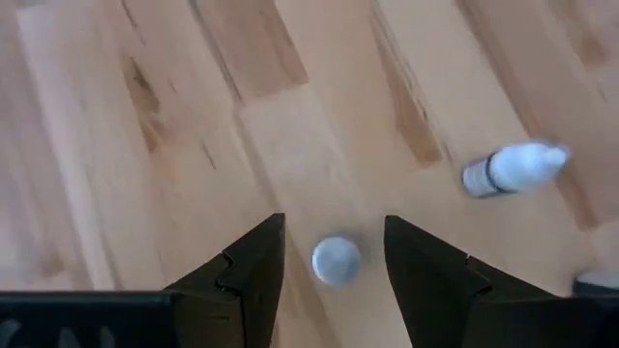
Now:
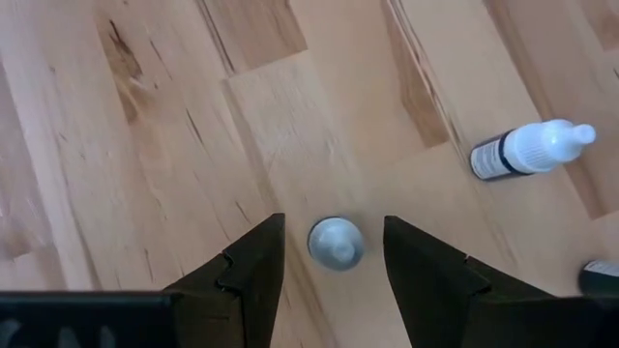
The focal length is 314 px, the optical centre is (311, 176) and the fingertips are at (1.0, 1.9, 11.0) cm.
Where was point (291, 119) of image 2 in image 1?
[296, 144]
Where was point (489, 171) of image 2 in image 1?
[479, 189]
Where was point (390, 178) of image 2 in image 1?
[387, 196]
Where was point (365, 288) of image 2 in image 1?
[364, 298]
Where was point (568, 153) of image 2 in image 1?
[545, 173]
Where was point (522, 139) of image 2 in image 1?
[505, 161]
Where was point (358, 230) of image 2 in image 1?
[354, 245]
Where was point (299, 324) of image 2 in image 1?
[305, 331]
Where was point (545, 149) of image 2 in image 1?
[525, 170]
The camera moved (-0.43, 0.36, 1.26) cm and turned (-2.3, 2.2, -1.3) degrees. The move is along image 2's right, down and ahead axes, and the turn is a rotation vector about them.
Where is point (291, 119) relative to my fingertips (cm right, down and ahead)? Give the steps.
Same point in image 1: (296, 144)
Lens distortion: small, but there's too little parallax to triangulate reliably
Depth by eye ~ 14.1 cm
Right of the camera = (x - centre x) * depth / focal length = (291 - 311) * 14.1 / 314 = -0.9 cm
Down from the camera = (y - centre y) * depth / focal length = (119 - 176) * 14.1 / 314 = -2.6 cm
Offset = (right, down, depth) - fingertips = (-0.9, -2.6, 14.1) - (1.0, 1.9, 11.0) = (-1.9, -4.5, 3.1) cm
Between the fingers? no
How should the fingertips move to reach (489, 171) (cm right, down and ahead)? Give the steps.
Same point in image 1: (479, 189)
Lens distortion: small
Without the rotation = (479, 189) rotated by (2.3, -2.2, 1.3) degrees = (463, 180)
Parallax in x = 463 - 489 = -26 px
Pixels from centre = 463 - 311 = 152 px
Depth = (focal length * move right - pixels from centre * move ahead) / parallax = (314 * (-0.43) - 152 * 1.26) / (-26) = (-135.02 - 191.52) / (-26) = -326.54 / (-26) = 12.6 cm
Right of the camera = (x - centre x) * depth / focal length = (489 - 311) * 12.6 / 314 = 7.1 cm
Down from the camera = (y - centre y) * depth / focal length = (171 - 176) * 12.6 / 314 = -0.2 cm
Offset = (right, down, depth) - fingertips = (7.1, -0.2, 12.6) - (1.0, 1.9, 11.0) = (6.1, -2.1, 1.6) cm
Between the fingers? no
